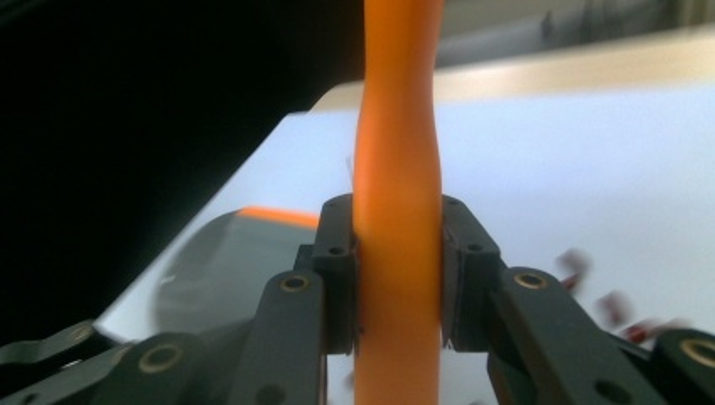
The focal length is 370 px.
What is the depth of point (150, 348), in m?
0.058
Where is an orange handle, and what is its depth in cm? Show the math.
Pixel: (398, 184)
Opposite edges: (354, 202), (439, 202)
Size in pixels = 439 − 354 = 85 px
Physical size ≈ 2.0 cm
Depth = focal length × physical size / size in pixels = 370 × 2.0 / 85 = 8.7 cm
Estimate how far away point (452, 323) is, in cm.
8.0
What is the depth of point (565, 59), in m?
0.366
